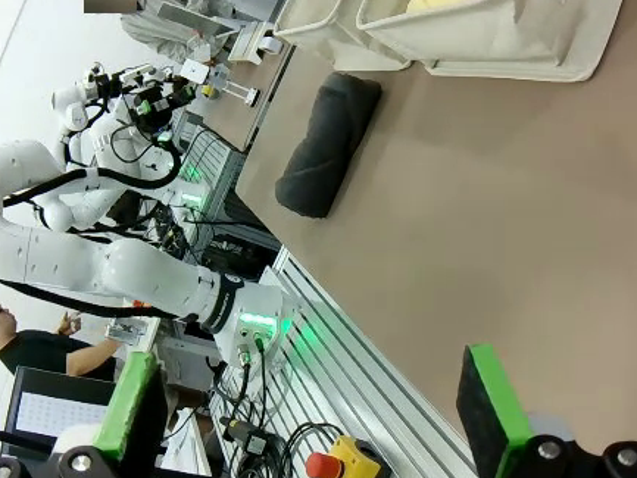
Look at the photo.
Input: Tell me the distance from the camera to point (312,347).
Options: 0.288 meters | 0.981 meters | 0.532 meters | 1.810 meters
Output: 0.981 meters
Input: Compute the depth of point (72,275) in camera coordinates.
Options: 0.896 meters | 0.583 meters
Output: 0.896 meters
Input: What distance is point (9,21) from the camera at?
Options: 19.662 meters | 7.012 meters | 4.187 meters | 11.742 meters
Output: 4.187 meters
Input: Is point (606,334) or point (200,144) the nearer one?
Options: point (606,334) | point (200,144)
Output: point (606,334)
